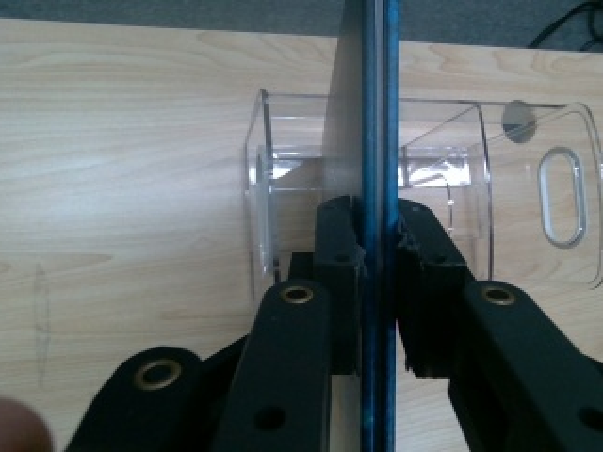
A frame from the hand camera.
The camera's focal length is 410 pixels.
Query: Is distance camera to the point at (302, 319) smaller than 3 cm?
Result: Nope
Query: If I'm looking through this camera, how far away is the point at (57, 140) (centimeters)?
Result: 34 cm
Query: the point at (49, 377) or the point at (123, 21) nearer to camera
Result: The point at (49, 377)
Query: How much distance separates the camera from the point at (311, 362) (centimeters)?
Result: 6 cm
